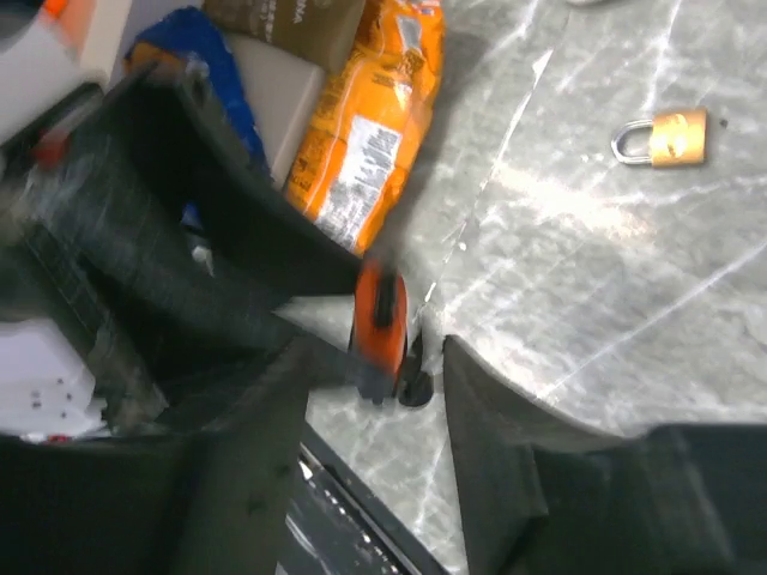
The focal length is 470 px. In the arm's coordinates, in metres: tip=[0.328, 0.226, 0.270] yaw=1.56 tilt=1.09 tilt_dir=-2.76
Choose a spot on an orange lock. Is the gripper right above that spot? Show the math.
Orange lock: at (381, 316)
Spot straight below the gripper: (588, 331)
Error right in the image: about -0.010 m
Error up in the image: about 0.008 m
Image right, in the arm's axes = (cos(yaw), sin(yaw)) = (cos(1.56), sin(1.56)) = (0.011, 1.000)
Image up, in the arm's axes = (-sin(yaw), cos(yaw)) = (-1.000, 0.011)
Move = error right * image right + error up * image up = -0.010 * (0.011, 1.000) + 0.008 * (-1.000, 0.011) = (-0.008, -0.010) m
Target = tip + move = (0.328, 0.226) + (-0.008, -0.010) = (0.320, 0.216) m
Distance to move = sqrt((-0.008)^2 + (-0.010)^2) = 0.013 m
Lined up (within 0.02 m)? 0.013 < 0.02, so yes
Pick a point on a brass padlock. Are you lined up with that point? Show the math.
Brass padlock: at (662, 137)
Spot straight below the gripper: (588, 331)
Error right in the image: about 0.058 m
Error up in the image: about 0.134 m
Image right, in the arm's axes = (cos(yaw), sin(yaw)) = (cos(1.56), sin(1.56)) = (0.011, 1.000)
Image up, in the arm's axes = (-sin(yaw), cos(yaw)) = (-1.000, 0.011)
Move = error right * image right + error up * image up = 0.058 * (0.011, 1.000) + 0.134 * (-1.000, 0.011) = (-0.133, 0.059) m
Target = tip + move = (0.328, 0.226) + (-0.133, 0.059) = (0.195, 0.285) m
Distance to move = sqrt((-0.133)^2 + 0.059^2) = 0.145 m
Lined up (within 0.02 m)? 0.145 >= 0.02, so no
